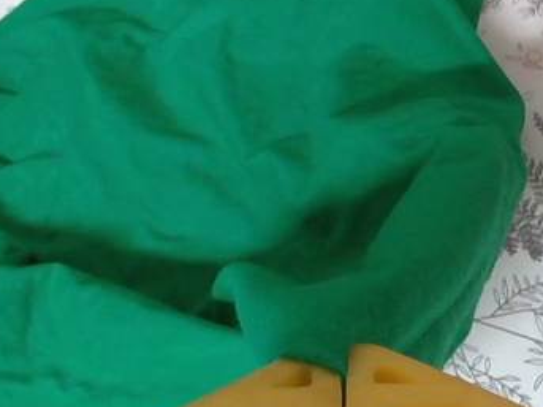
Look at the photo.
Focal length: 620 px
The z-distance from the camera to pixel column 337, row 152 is 28.2 centimetres.
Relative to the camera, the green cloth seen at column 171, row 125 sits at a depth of 35.0 centimetres.
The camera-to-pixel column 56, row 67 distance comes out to 39.3 centimetres.
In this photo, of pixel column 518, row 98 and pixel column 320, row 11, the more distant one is pixel column 320, row 11.
